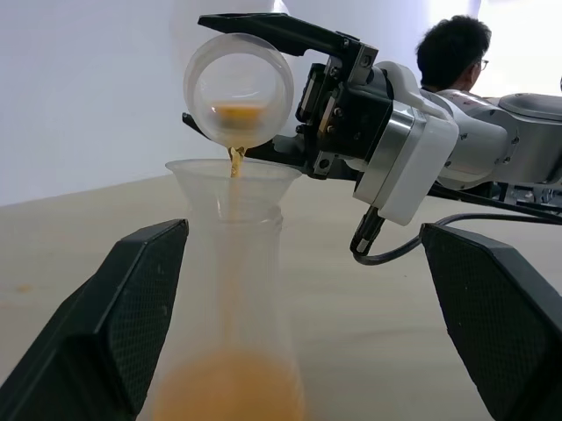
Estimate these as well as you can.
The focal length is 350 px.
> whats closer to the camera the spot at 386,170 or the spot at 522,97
the spot at 386,170
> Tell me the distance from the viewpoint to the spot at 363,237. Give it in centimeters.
19.6 centimeters
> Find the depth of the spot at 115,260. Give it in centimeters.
6.9 centimeters
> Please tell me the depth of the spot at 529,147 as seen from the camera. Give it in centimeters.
22.0 centimeters
